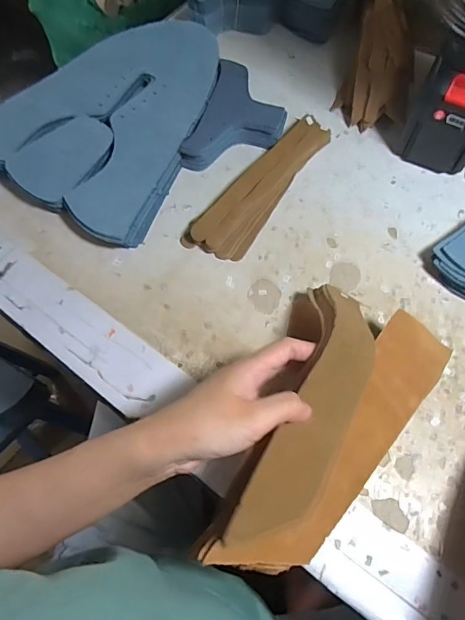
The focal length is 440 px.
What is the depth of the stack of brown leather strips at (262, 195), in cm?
45.4
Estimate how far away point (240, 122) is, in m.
0.47
